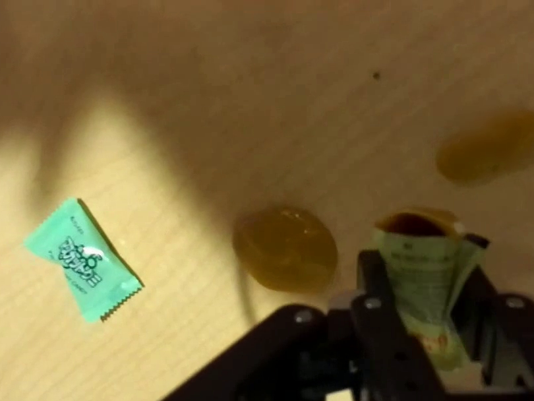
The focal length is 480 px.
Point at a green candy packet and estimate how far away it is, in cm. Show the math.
Pixel: (84, 261)
Endpoints: (48, 216), (120, 305)
Apparent size = sqrt((120 - 48)**2 + (305 - 216)**2) = 114 px
True size ~ 5.8 cm
Distance = focal length * true size / apparent size = 480 * 5.8 / 114 = 24.4 cm
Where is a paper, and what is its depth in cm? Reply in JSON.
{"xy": [423, 291], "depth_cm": 15.1}
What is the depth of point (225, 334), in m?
0.23
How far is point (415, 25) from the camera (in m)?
0.18
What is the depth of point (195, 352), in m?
0.24
